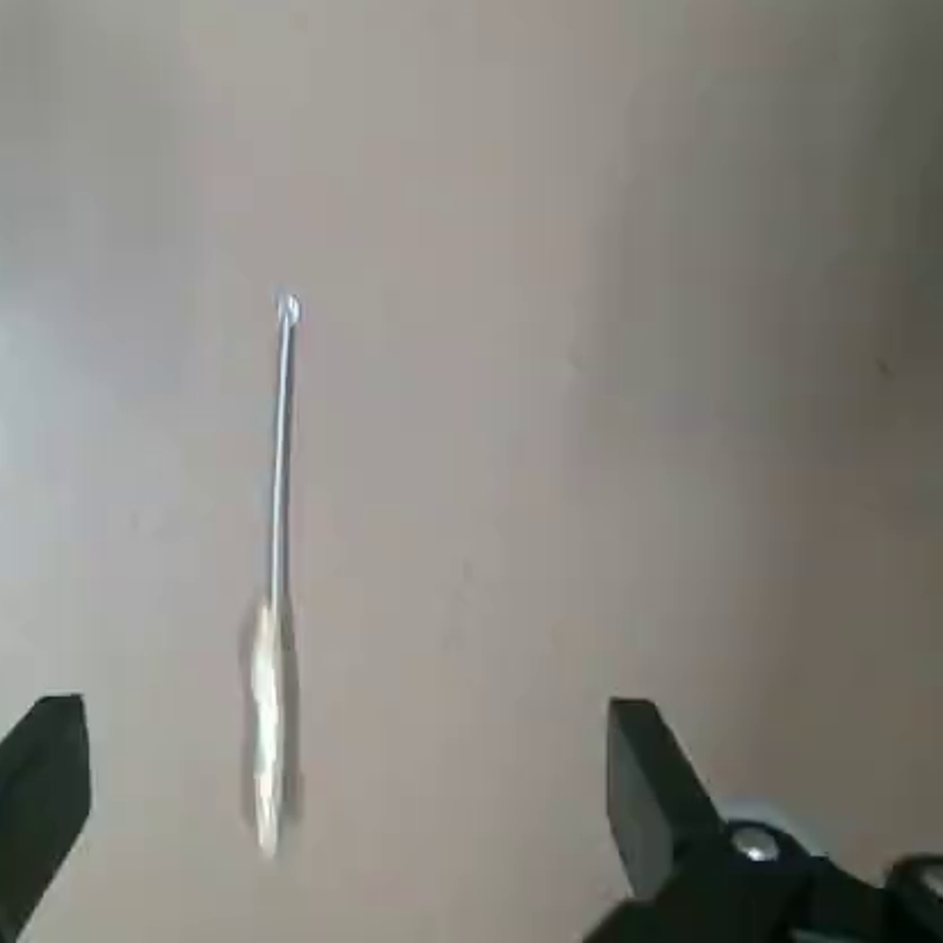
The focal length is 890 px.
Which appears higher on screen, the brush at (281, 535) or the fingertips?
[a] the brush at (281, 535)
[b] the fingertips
[a] the brush at (281, 535)
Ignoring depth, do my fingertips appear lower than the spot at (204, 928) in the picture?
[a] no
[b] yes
[a] no
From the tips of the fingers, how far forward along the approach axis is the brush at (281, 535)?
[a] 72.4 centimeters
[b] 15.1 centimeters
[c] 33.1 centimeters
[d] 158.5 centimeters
[b] 15.1 centimeters
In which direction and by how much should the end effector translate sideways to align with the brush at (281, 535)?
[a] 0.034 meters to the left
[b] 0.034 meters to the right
[a] 0.034 meters to the left
